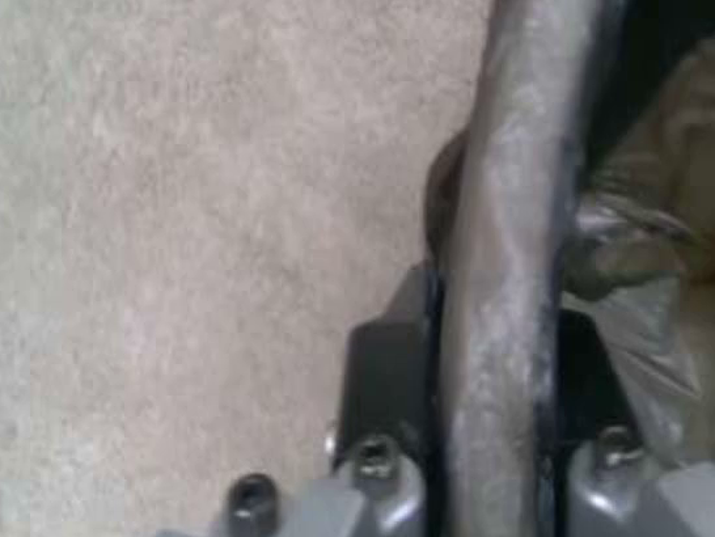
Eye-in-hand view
measured distance point 324,91 to point 293,455 (metres) = 0.148
distance camera to point 115,32 (metres) = 0.347
camera range to point 32,367 (metres) = 0.320
point 21,263 → point 143,110 length (metres) = 0.082
point 293,455 camera range (metres) = 0.330
point 66,439 observed depth (metres) = 0.317
depth reading for point 143,110 (metres) = 0.343
